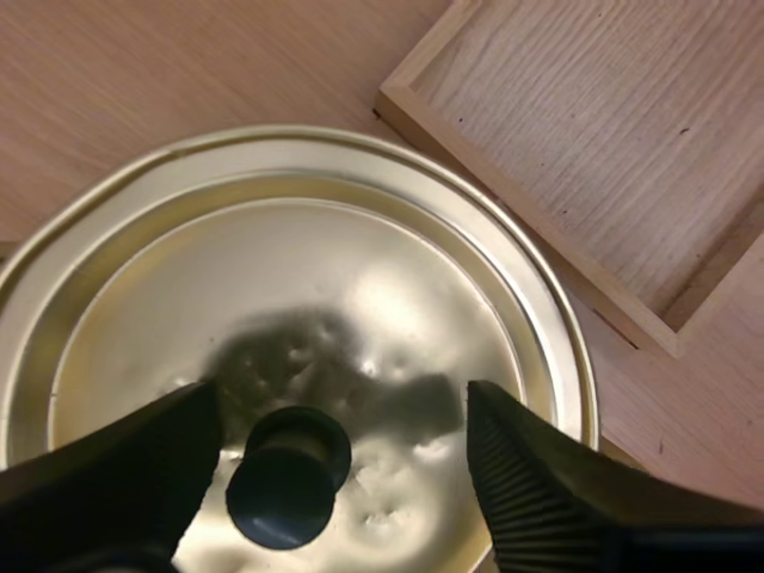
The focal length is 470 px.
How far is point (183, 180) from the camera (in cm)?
11.7
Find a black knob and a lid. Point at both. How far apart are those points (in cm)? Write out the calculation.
Black knob: at (289, 476), depth ~ 9.8 cm
Lid: at (359, 275), depth ~ 12.7 cm
Difference in the image plane ~ 4.5 cm
Depth difference = 12.7 - 9.8 = 2.9 cm
Straight-line distance = sqrt(difference in the image plane**2 + depth difference**2) = sqrt(4.5**2 + 2.9**2) = 5.4 cm
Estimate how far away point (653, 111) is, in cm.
19.6
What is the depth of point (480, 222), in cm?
12.7
